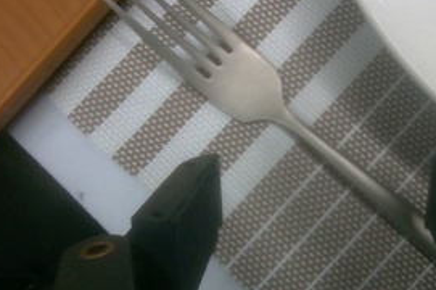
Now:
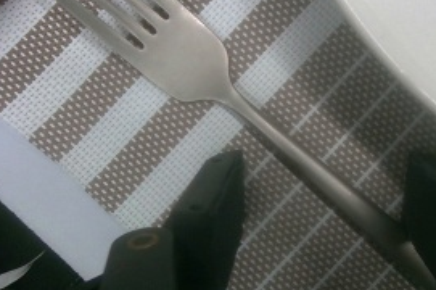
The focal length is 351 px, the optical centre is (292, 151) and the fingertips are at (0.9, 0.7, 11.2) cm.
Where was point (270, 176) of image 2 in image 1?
[318, 187]
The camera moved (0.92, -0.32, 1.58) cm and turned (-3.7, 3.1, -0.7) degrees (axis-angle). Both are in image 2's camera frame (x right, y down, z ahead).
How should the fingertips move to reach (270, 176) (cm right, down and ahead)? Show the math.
In image 1: (318, 187)
Lens distortion: small
Without the rotation = (318, 187) rotated by (3.7, -3.1, 0.7) degrees = (299, 164)
Parallax in x = 299 − 270 = 29 px
Pixels from centre = 299 − 292 = 7 px
Depth = (focal length × move right − pixels from centre × move ahead) / parallax = (351 × 0.92 − 7 × 1.58) / 29 = (322.92 − 11.06) / 29 = 311.86 / 29 = 10.8 cm
Right of the camera = (x − centre x) × depth / focal length = (270 − 292) × 10.8 / 351 = -0.7 cm
Down from the camera = (y − centre y) × depth / focal length = (176 − 151) × 10.8 / 351 = 0.8 cm
Offset = (right, down, depth) − fingertips = (-0.7, 0.8, 10.8) − (0.9, 0.7, 11.2) = (-1.6, 0.1, -0.4) cm
If I closed now, would that point be between the fingertips? yes
